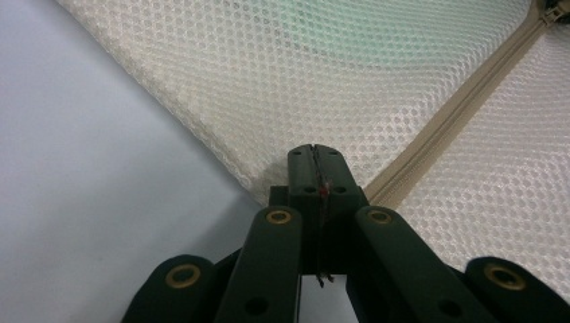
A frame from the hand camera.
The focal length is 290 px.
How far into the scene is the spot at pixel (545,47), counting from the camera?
About 0.165 metres
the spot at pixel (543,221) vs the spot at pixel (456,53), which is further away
The spot at pixel (456,53)
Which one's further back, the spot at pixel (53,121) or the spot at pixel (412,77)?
The spot at pixel (412,77)
